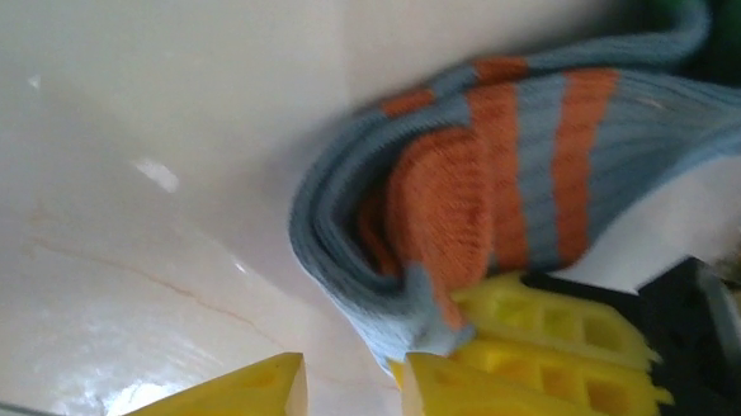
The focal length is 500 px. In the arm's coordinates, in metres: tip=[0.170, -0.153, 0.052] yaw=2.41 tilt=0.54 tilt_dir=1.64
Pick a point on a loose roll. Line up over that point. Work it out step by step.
Loose roll: at (428, 225)
Where the gripper would land: (305, 272)
Offset right in the picture ≈ 0.028 m
Offset up in the picture ≈ 0.006 m
Picture right, in the arm's axes = (cos(yaw), sin(yaw)) = (cos(2.41), sin(2.41)) = (-0.744, 0.668)
Picture up, in the arm's axes = (-sin(yaw), cos(yaw)) = (-0.668, -0.744)
Move = offset right × picture right + offset up × picture up = 0.028 × (-0.744, 0.668) + 0.006 × (-0.668, -0.744) = (-0.025, 0.014) m
New position = tip + move = (0.170, -0.153) + (-0.025, 0.014) = (0.145, -0.139) m
Distance to move = √((-0.025)² + 0.014²) = 0.029 m
Lined up to begin with (within 0.02 m)? 0.029 ≥ 0.02, so no
